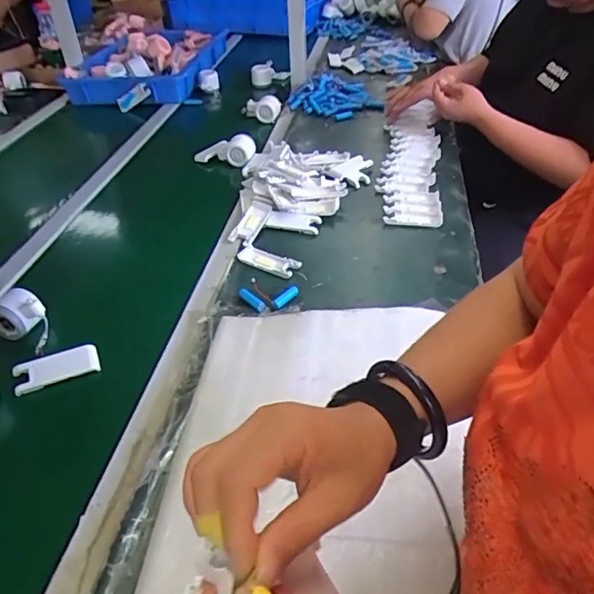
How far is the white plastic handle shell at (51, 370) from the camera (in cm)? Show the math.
Endpoints: (14, 388), (99, 362)
Actual size ≈ 11.8 cm
Size in the image = √((99 - 14)² + (388 - 362)²) = 89 px
Focal length ≈ 510 px
Depth = focal length · actual size / size in the image = 510 · 11.8 / 89 = 67.6 cm
